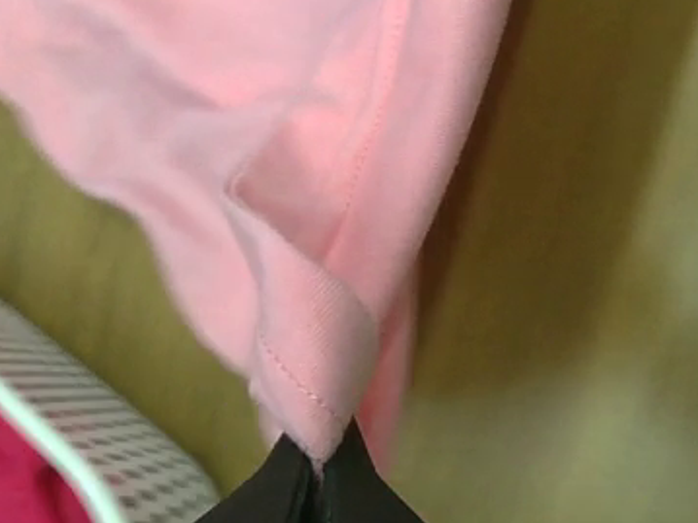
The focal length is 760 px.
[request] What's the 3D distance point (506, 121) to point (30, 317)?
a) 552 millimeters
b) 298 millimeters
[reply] b) 298 millimeters
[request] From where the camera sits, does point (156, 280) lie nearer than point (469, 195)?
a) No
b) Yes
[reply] a) No
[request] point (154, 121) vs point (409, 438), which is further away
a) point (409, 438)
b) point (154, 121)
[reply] b) point (154, 121)
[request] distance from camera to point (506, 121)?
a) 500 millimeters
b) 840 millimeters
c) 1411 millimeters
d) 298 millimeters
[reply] d) 298 millimeters
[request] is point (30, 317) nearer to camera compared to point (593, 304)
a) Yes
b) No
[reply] b) No
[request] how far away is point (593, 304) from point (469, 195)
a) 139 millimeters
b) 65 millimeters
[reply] b) 65 millimeters
